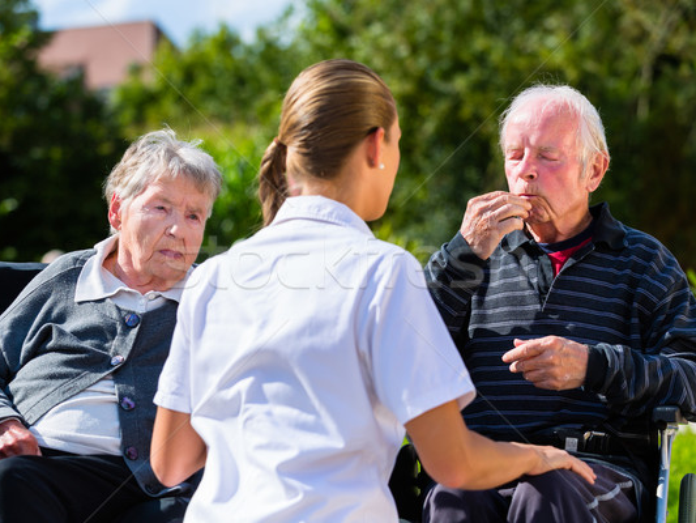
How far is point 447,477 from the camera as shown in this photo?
1.53m

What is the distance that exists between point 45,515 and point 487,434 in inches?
48.0

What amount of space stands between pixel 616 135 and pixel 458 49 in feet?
10.0

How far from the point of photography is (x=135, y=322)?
256 centimetres

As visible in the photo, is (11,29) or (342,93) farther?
(11,29)

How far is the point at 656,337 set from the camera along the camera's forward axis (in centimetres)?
249

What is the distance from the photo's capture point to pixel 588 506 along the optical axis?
2.06 metres

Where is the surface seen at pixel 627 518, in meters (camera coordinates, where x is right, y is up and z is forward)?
(0.70, -0.64, 2.20)

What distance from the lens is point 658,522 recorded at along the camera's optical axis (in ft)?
6.96

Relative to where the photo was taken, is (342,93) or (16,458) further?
(16,458)

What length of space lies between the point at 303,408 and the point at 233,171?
430 inches

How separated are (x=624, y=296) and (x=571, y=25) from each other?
39.7 ft

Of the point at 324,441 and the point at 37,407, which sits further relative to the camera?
the point at 37,407

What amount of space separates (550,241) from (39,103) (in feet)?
51.6

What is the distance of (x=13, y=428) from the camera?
235cm

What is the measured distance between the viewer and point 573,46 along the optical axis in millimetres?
13664

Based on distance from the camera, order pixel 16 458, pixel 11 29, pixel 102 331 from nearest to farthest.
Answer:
pixel 16 458 → pixel 102 331 → pixel 11 29

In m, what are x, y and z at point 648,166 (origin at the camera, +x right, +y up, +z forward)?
(4.90, 1.54, 14.31)

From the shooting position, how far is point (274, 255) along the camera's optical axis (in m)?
1.59

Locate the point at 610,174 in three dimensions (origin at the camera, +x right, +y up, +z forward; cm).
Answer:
(426, 141, 1425)

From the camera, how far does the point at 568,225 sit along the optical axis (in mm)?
2740

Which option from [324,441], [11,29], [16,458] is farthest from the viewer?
[11,29]

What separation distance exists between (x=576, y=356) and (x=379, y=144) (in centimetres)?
91
